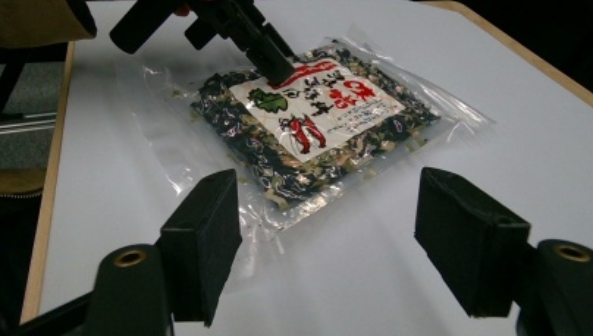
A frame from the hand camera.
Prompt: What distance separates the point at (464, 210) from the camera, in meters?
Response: ~0.076 m

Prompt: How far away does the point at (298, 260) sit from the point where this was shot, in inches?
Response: ~7.6 in

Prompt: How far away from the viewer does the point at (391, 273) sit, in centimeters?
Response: ~19.3 cm

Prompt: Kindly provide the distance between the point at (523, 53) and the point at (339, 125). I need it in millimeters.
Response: ~365 mm

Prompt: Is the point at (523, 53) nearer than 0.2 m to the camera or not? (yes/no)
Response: no

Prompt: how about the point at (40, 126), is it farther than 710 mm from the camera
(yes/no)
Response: yes

